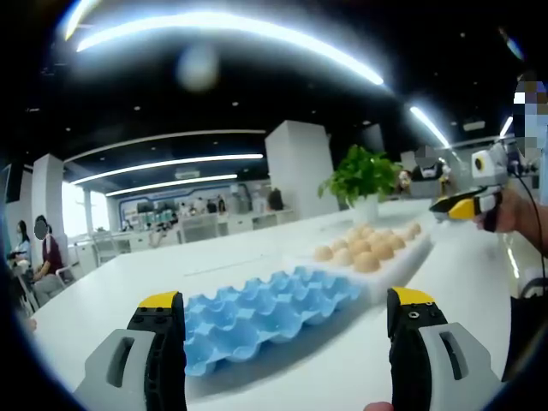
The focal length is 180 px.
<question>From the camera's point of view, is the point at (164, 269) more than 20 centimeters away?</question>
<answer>yes</answer>
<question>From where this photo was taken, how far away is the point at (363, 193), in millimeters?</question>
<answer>The point at (363, 193) sits 701 millimeters from the camera.</answer>
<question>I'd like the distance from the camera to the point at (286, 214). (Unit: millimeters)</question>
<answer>From the lens, the point at (286, 214) is about 3519 millimeters away.</answer>
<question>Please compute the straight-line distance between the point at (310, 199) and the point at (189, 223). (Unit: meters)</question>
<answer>Going straight from the point at (310, 199) to the point at (189, 223) covers 2.307 meters.</answer>
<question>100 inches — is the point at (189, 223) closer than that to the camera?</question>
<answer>yes</answer>
